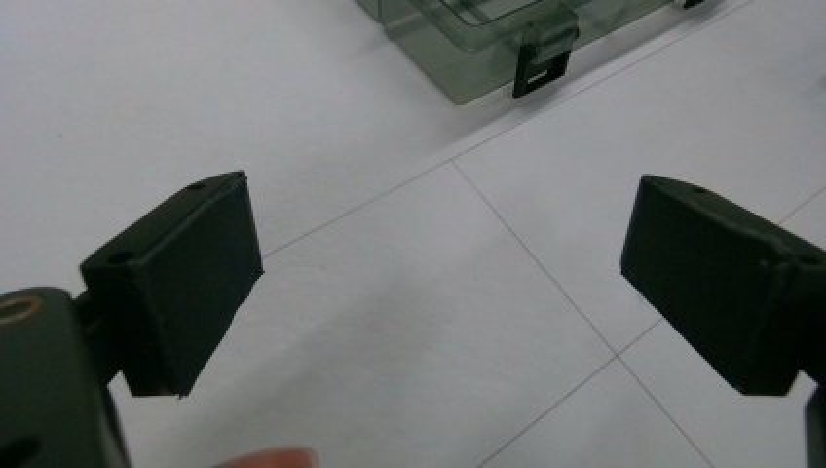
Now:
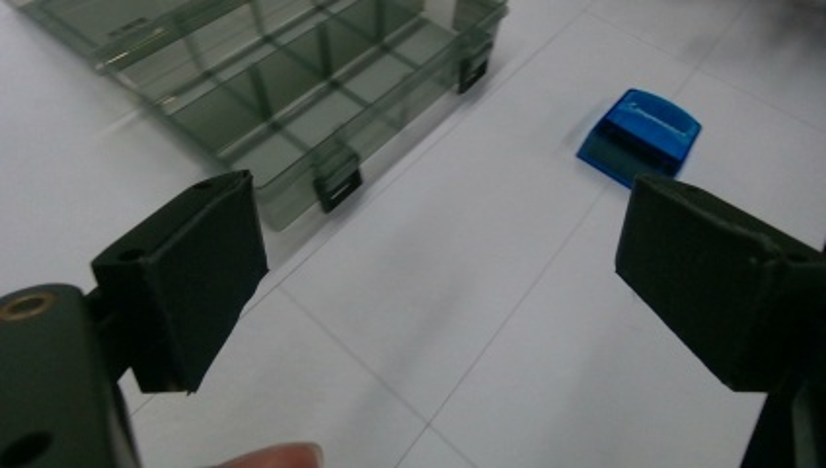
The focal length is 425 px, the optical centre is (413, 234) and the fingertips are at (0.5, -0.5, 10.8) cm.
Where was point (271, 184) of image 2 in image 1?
[488, 25]
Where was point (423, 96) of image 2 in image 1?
[646, 2]
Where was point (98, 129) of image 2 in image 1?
out of view
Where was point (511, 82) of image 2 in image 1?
[750, 8]
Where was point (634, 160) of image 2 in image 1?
out of view
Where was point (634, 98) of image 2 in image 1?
out of view
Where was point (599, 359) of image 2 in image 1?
out of view
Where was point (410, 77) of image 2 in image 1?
out of view
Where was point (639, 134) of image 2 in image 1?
out of view
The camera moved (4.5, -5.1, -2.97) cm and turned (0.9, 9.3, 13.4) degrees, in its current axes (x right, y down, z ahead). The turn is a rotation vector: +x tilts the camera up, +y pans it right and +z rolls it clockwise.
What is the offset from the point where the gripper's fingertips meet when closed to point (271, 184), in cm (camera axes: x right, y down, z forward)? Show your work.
Match in image 1: (488, 25)
Lens distortion: small
Without the rotation = (488, 25) rotated by (-0.9, -9.3, -13.4) degrees = (370, 31)
Disparity in y = 31 - 184 = -153 px
Pixels from centre = 31 - 234 = -203 px
Depth = (focal length · move down - pixels from centre · move ahead) / disparity = (425 · (-5.1) - (-203) · (-2.97)) / (-153) = (-2167.5 - 602.91) / (-153) = -2770.41 / (-153) = 18.1 cm
Right of the camera = (x - centre x) · depth / focal length = (271 - 413) · 18.1 / 425 = -6.0 cm
Down from the camera = (y - centre y) · depth / focal length = (184 - 234) · 18.1 / 425 = -2.1 cm
From the fingertips = (right, down, depth) - fingertips = (-6.0, -2.1, 18.1) - (0.5, -0.5, 10.8) = (-6.5, -1.6, 7.3) cm
Between the fingers? no
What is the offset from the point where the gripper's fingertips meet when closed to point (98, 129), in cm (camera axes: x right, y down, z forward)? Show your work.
Match in image 1: out of view, so can't triangulate
Depth by eye ≈ 24.0 cm
Right of the camera ≈ -18.0 cm
Down from the camera ≈ -6.0 cm
From the fingertips = (right, down, depth) - fingertips = (-18.0, -6.0, 24.0) - (0.5, -0.5, 10.8) = (-18.5, -5.5, 13.2) cm
Between the fingers? no
